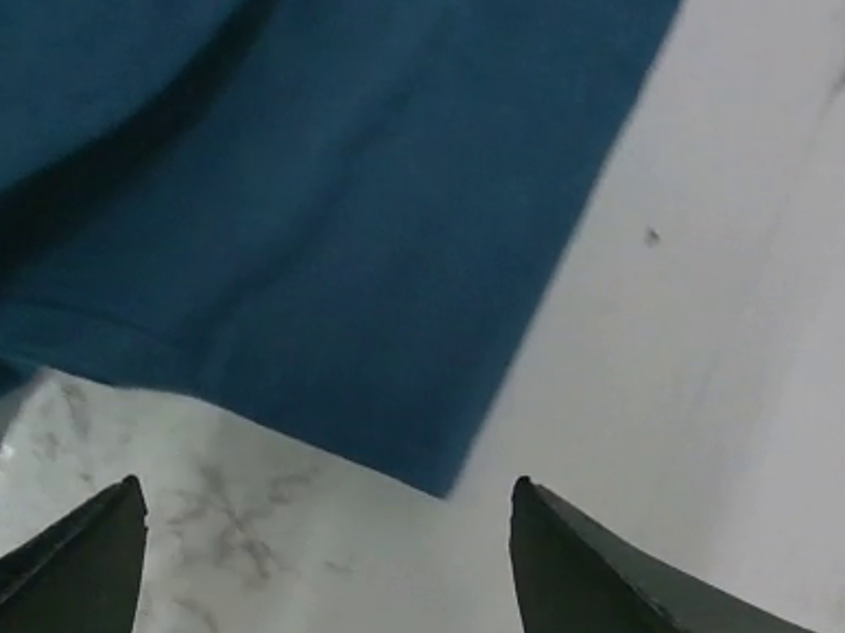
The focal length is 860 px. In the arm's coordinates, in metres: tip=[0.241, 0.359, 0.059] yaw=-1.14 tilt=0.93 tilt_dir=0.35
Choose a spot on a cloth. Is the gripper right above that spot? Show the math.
Cloth: at (236, 134)
Spot straight below the gripper: (307, 489)
Gap right in the image ≈ -0.016 m
Gap up in the image ≈ 0.073 m
Image right, in the arm's axes = (cos(yaw), sin(yaw)) = (cos(-1.14), sin(-1.14)) = (0.418, -0.909)
Image up, in the arm's axes = (-sin(yaw), cos(yaw)) = (0.909, 0.418)
Move = gap right · image right + gap up · image up = -0.016 · (0.418, -0.909) + 0.073 · (0.909, 0.418) = (0.060, 0.045) m
New position = tip + move = (0.241, 0.359) + (0.060, 0.045) = (0.301, 0.404) m
Length of the move = √(0.060² + 0.045²) = 0.075 m
Lined up (within 0.02 m)? 0.075 ≥ 0.02, so no
